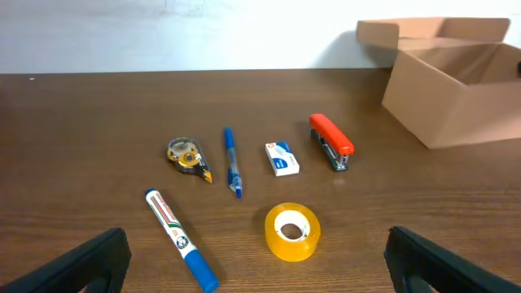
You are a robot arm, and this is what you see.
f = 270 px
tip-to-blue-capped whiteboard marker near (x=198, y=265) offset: Left by 5.5 cm, down by 12.5 cm, forward by 9.3 cm
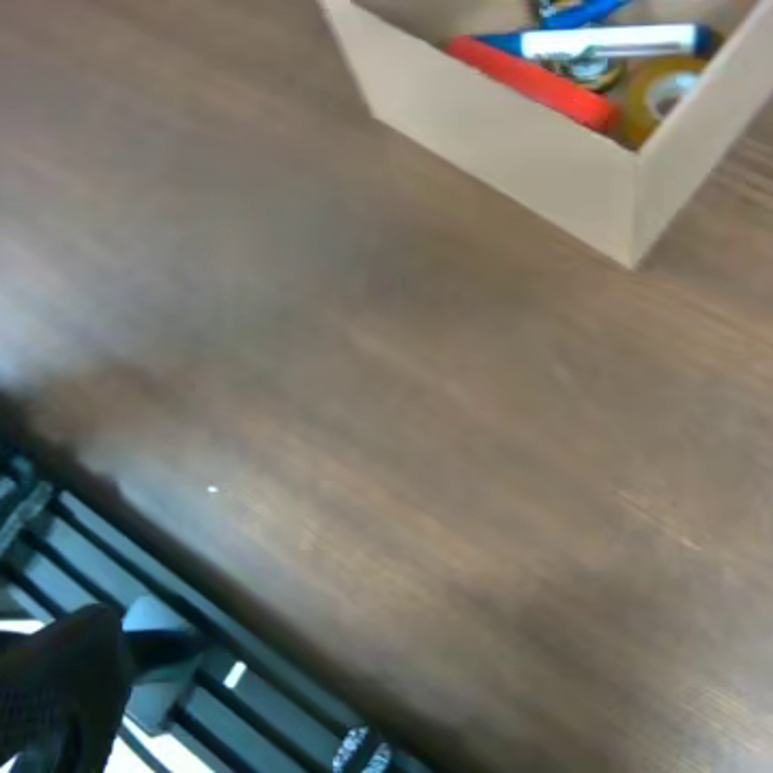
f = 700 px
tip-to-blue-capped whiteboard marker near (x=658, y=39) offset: Right by 10.2 cm, up by 8.5 cm, forward by 34.6 cm
